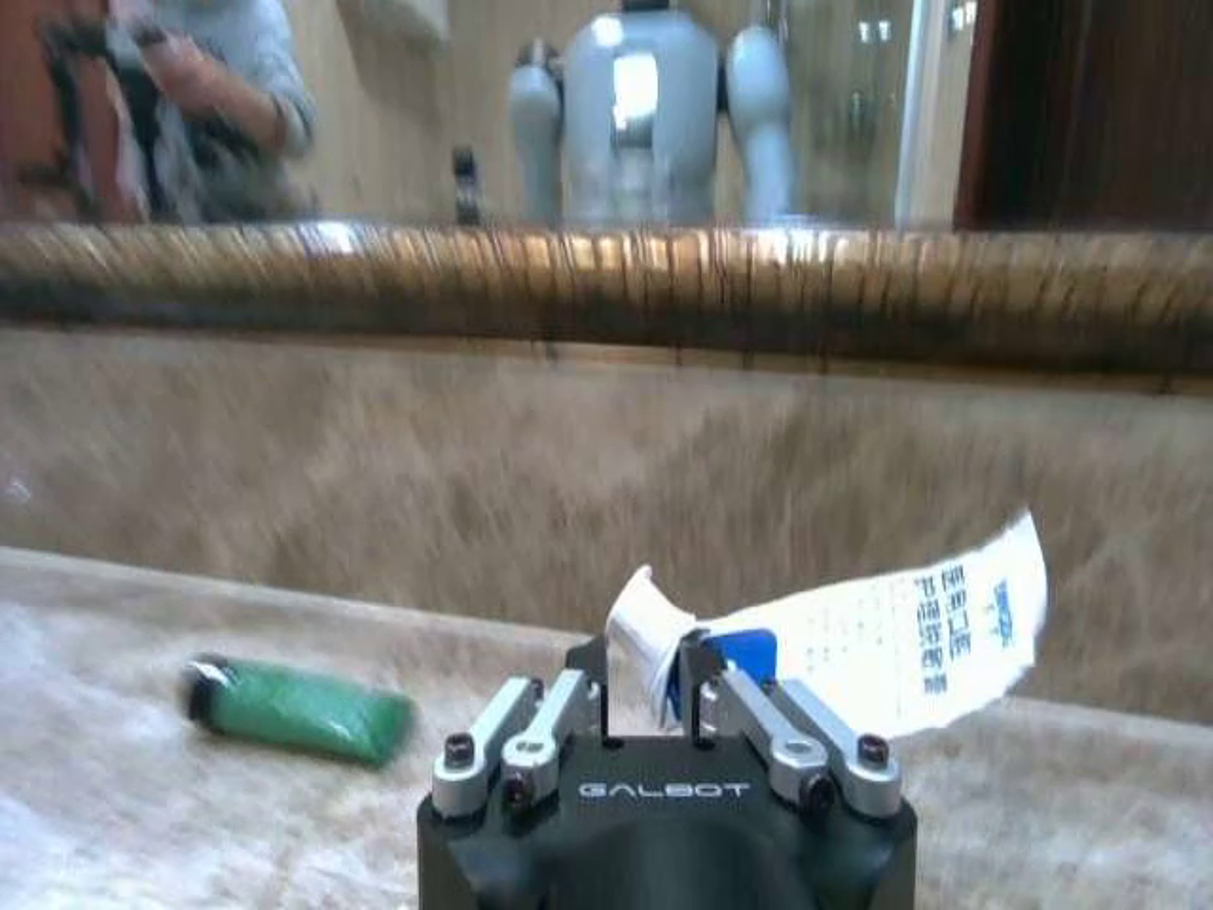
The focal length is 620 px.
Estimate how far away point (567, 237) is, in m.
0.33
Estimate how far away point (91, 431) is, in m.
0.43
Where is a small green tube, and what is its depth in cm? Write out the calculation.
Pixel: (279, 706)
Endpoints: (185, 686), (403, 732)
Size in pixels = √((403 − 185)² + (732 − 686)²) = 223 px
Real size ≈ 10.1 cm
Depth = focal length × real size / size in pixels = 620 × 10.1 / 223 = 28.1 cm
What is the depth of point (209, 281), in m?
0.38
